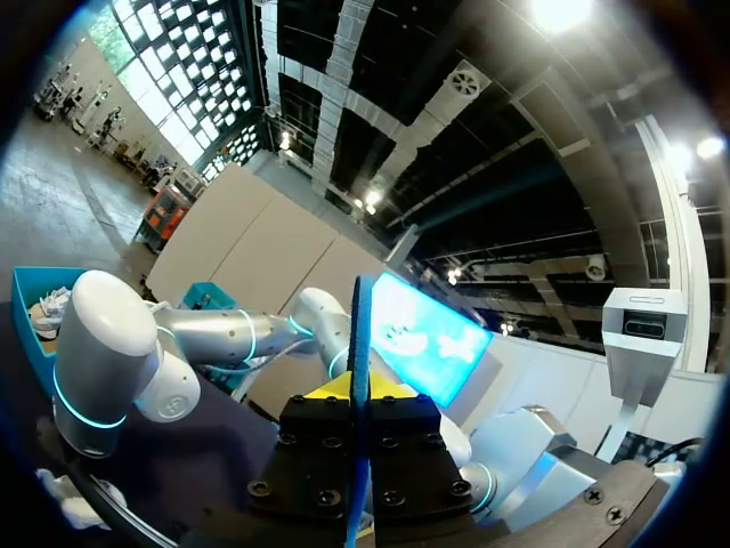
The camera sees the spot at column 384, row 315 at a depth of 182.7 centimeters.
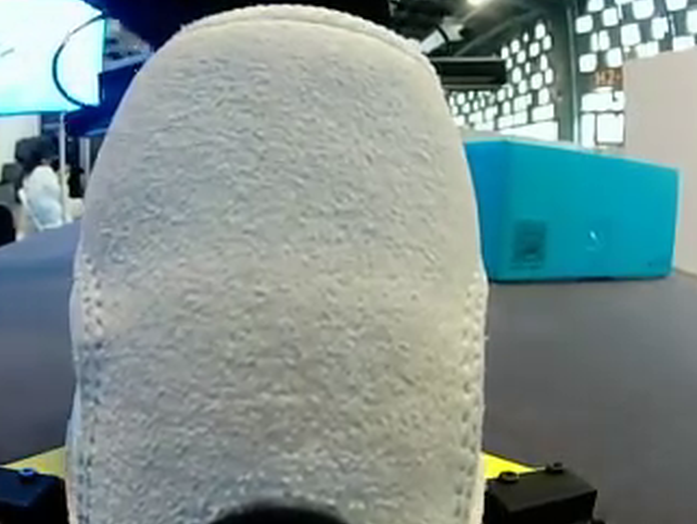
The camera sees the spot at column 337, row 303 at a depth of 5.8 centimeters.
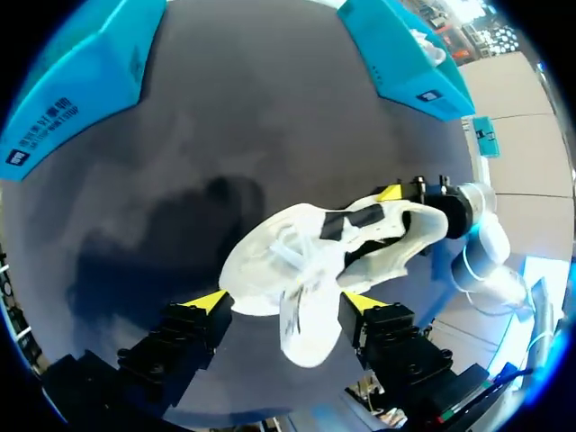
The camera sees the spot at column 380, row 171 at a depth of 28.9 centimeters.
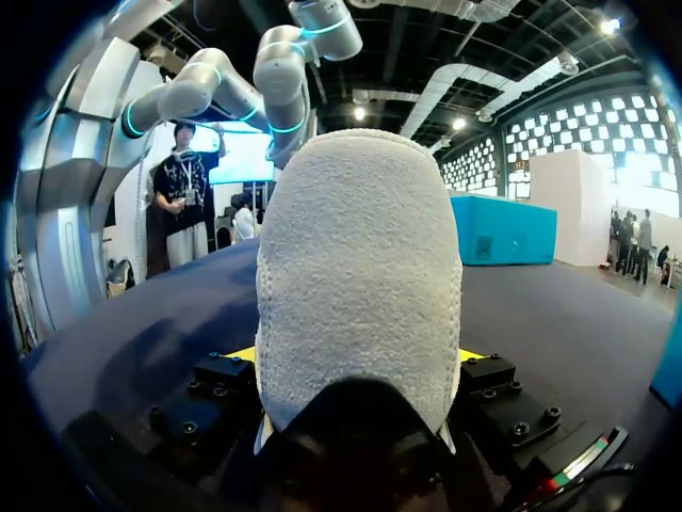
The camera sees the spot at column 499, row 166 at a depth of 498.2 centimeters.
